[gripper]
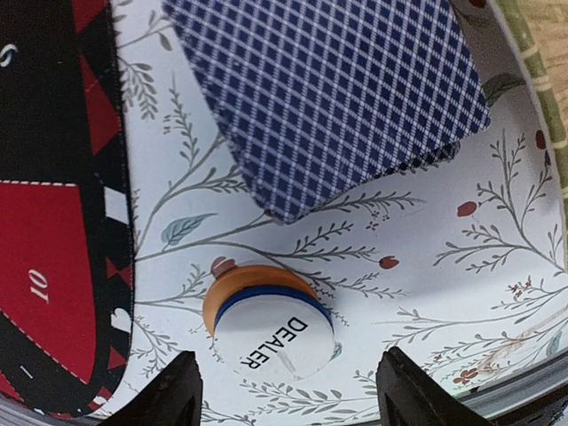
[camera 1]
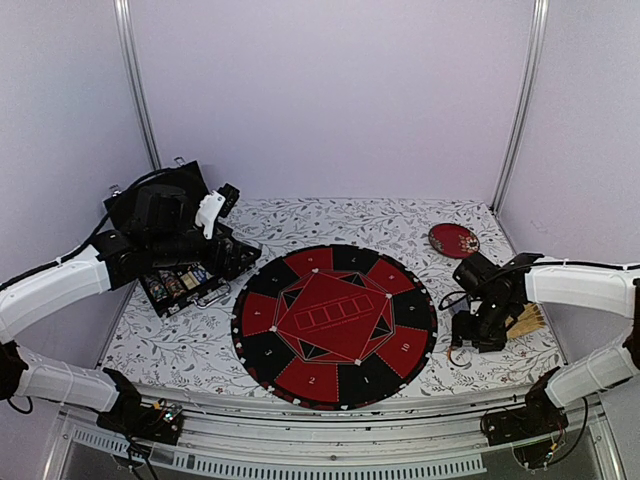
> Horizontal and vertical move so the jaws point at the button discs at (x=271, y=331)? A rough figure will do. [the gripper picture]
7 mm to the left, 3 mm up
